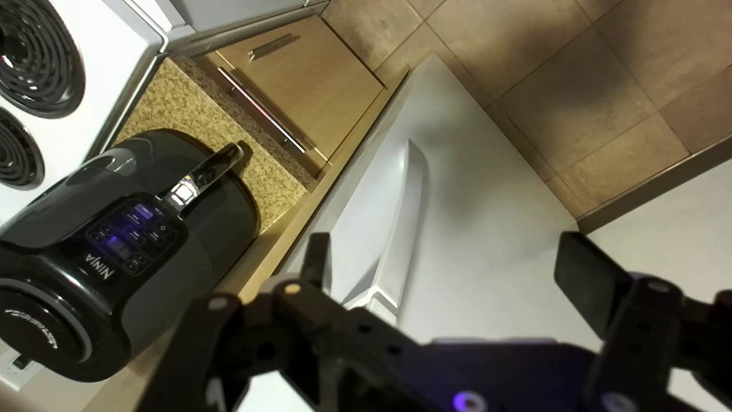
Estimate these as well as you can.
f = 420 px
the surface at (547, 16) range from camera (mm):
1229
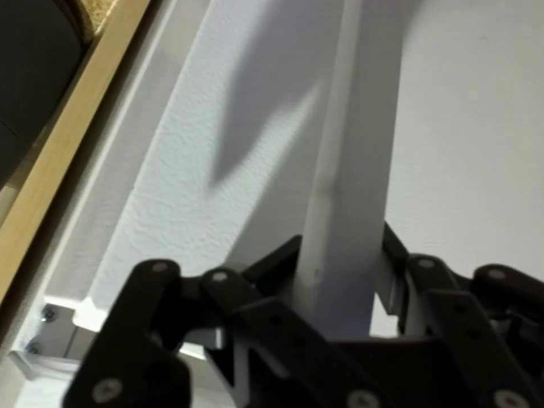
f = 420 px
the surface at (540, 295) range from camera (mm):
111
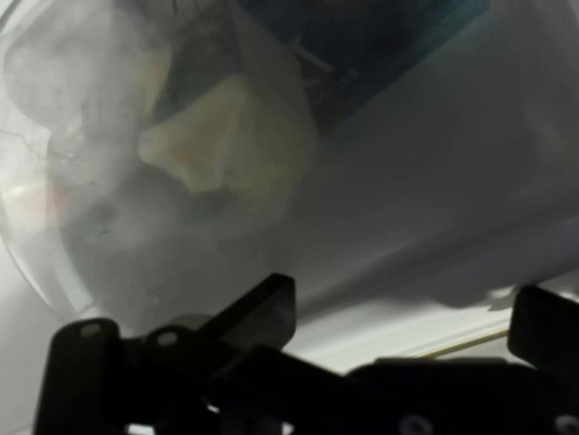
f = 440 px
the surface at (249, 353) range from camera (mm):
95
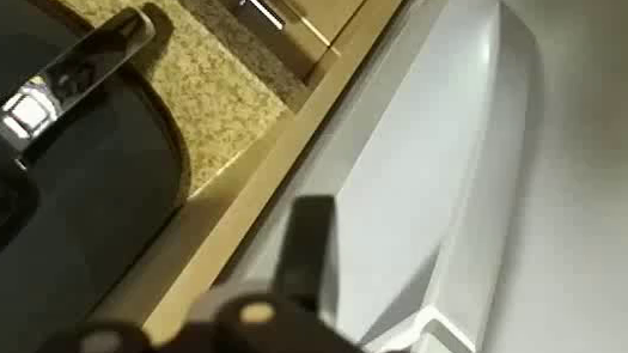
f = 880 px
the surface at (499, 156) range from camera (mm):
475
